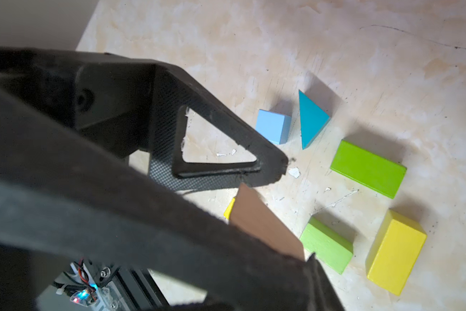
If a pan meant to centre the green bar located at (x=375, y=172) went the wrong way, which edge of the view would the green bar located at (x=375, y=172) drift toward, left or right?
right

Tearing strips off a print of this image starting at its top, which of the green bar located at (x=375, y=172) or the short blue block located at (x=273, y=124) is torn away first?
the short blue block

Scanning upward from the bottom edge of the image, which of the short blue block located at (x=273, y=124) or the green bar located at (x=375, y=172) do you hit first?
the green bar

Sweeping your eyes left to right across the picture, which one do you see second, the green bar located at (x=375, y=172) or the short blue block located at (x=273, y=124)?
the green bar

